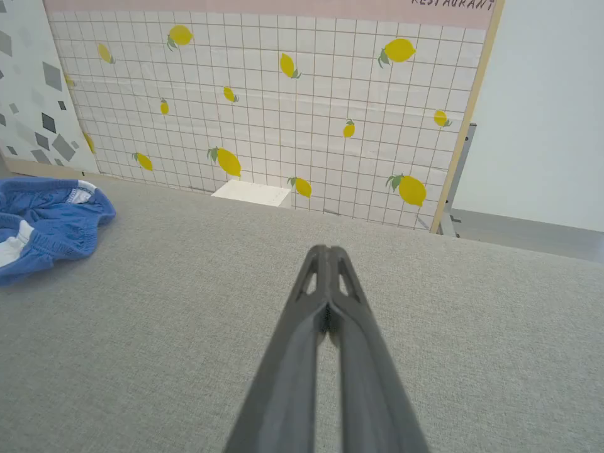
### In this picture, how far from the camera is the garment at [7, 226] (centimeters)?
The garment at [7, 226] sits about 31.9 cm away.

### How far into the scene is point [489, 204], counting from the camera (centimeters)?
Depth: 101.1 cm.

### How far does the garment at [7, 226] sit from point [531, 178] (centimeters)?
roughly 119.4 cm

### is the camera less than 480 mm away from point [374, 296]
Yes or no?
Yes

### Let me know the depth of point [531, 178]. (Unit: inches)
Roughly 36.6 in from the viewpoint.

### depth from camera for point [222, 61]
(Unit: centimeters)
It's roughly 85.4 cm from the lens.

